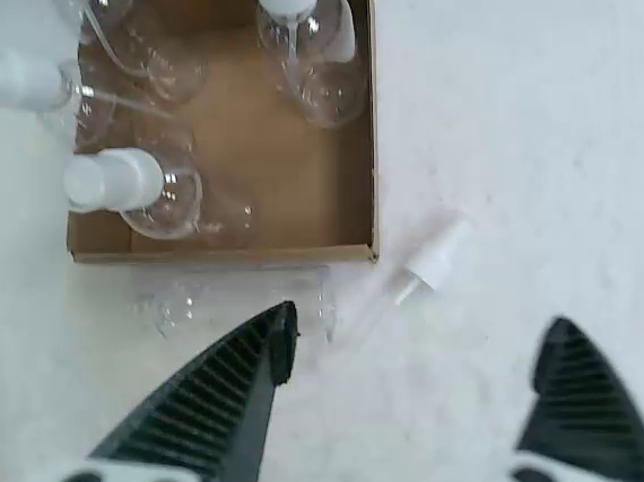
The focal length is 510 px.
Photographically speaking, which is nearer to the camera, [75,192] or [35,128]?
[75,192]

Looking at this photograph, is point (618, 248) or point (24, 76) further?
point (618, 248)

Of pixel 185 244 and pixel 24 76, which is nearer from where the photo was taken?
pixel 24 76

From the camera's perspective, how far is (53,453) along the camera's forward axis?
0.300 m

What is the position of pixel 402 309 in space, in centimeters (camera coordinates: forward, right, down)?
(27.7, 4.4, 3.8)

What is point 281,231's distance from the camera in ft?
0.963

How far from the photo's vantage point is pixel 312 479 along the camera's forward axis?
0.276 metres

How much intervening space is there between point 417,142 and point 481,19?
0.079m

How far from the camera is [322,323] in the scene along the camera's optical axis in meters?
0.283

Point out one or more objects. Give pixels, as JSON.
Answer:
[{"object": "topless clear bottle", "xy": [240, 300]}, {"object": "box", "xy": [371, 146]}]

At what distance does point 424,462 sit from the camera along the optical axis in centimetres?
26.7

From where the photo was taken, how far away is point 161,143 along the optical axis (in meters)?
0.310

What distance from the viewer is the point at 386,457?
271 mm

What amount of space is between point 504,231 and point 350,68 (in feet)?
0.416

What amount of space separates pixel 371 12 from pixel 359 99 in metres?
0.051

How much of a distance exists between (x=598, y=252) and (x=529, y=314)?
0.157 ft

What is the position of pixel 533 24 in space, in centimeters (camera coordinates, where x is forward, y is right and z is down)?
(28.5, 11.8, -12.1)

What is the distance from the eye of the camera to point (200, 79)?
12.28 inches
